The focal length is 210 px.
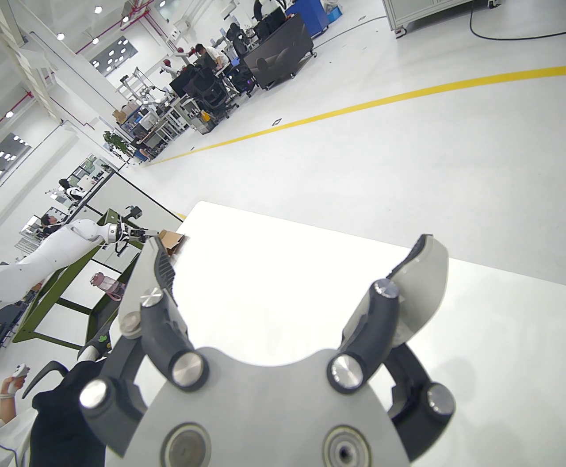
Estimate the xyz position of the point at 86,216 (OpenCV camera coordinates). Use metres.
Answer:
(-1.363, -0.033, 1.400)

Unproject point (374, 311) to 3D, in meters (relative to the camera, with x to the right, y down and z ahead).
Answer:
(0.032, 0.031, 0.070)

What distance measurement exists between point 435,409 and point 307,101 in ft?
9.594

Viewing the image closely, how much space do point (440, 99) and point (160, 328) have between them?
1.881 m

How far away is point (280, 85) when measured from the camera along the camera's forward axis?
3.599 meters

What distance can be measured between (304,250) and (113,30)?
28.625ft

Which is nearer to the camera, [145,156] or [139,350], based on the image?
[139,350]

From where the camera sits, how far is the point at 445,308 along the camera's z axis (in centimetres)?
24.7

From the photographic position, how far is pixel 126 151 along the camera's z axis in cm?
497.5

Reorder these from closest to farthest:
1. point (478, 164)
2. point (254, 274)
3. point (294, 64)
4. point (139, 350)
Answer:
point (139, 350) < point (254, 274) < point (478, 164) < point (294, 64)

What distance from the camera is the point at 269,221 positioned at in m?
0.551

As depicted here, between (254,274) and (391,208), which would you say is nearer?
(254,274)

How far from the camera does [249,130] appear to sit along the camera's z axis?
3035 millimetres

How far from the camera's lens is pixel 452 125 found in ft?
3.773

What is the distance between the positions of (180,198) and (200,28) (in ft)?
18.572

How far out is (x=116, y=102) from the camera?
4813 millimetres

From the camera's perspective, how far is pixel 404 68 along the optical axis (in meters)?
1.811

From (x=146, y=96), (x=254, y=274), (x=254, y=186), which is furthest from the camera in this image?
(x=146, y=96)

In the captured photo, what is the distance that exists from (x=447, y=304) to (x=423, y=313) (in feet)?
0.808

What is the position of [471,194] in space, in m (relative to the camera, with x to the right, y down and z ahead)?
(0.841, -0.114, 0.876)

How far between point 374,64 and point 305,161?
4.861 feet

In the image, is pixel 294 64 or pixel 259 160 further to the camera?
pixel 294 64

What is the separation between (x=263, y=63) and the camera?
3.081 metres
